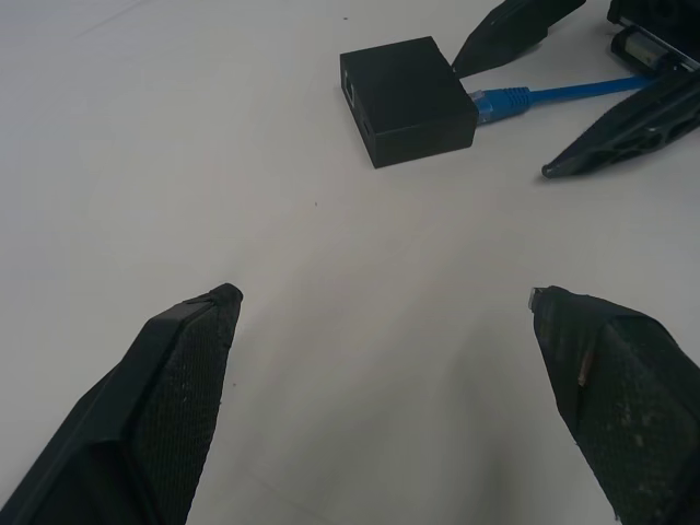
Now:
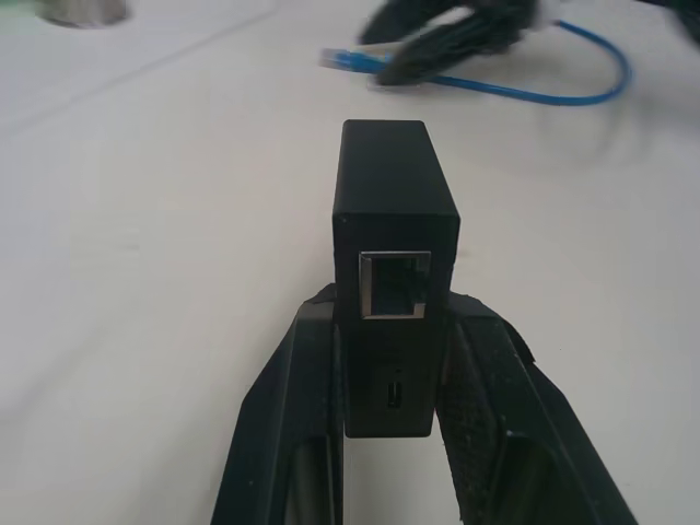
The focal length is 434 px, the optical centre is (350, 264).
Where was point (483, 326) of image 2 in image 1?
on the gripper
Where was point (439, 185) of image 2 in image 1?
on the gripper
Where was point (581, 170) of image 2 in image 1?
out of view
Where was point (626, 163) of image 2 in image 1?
out of view
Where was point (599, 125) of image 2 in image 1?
out of view
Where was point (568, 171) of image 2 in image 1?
out of view
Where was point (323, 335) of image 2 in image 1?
on the gripper
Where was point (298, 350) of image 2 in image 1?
on the gripper
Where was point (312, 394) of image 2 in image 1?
on the gripper
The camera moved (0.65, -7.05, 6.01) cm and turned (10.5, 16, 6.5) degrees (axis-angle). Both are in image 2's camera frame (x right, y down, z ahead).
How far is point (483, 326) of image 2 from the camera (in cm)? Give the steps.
In image 1: it moves with the camera, so can't triangulate
Estimated depth ≈ 7.4 cm
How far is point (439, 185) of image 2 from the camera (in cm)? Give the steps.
In image 1: it moves with the camera, so can't triangulate
Estimated depth ≈ 7.8 cm
